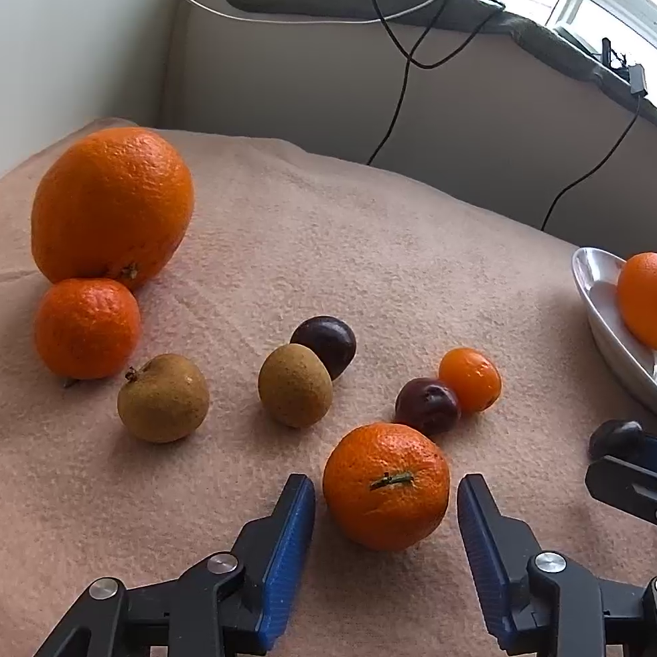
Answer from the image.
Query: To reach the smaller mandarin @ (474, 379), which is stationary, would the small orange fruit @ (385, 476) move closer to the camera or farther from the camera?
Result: Farther
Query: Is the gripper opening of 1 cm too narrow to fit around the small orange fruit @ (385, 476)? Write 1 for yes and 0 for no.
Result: 1
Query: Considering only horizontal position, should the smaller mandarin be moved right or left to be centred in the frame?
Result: Left
